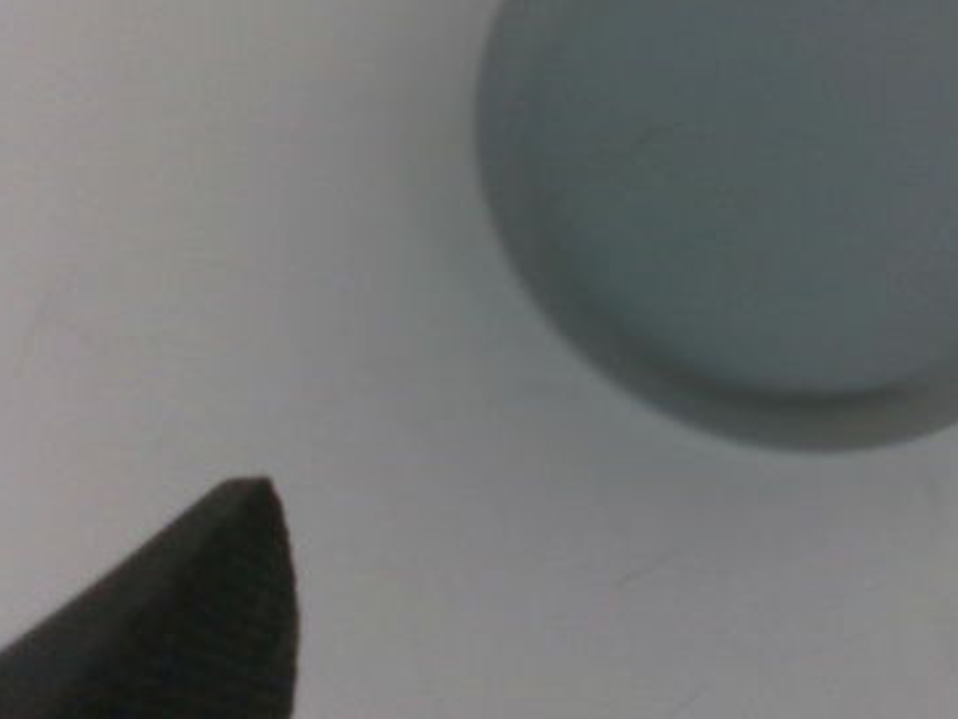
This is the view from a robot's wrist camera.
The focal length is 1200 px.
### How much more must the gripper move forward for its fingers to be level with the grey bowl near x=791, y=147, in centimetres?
approximately 23.5cm

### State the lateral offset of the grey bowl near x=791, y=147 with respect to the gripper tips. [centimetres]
4.3cm to the right

